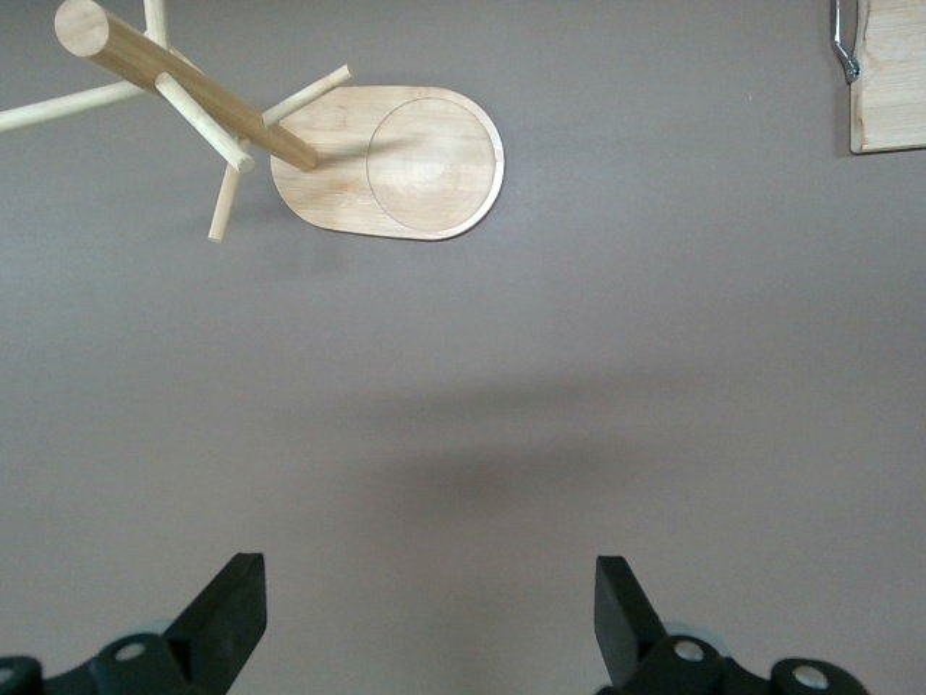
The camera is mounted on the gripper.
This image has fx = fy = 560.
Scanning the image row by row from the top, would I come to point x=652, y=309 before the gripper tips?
yes

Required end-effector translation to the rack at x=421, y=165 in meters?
left: 0.033 meters / up: 0.204 meters / forward: 0.373 meters

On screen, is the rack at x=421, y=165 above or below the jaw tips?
above

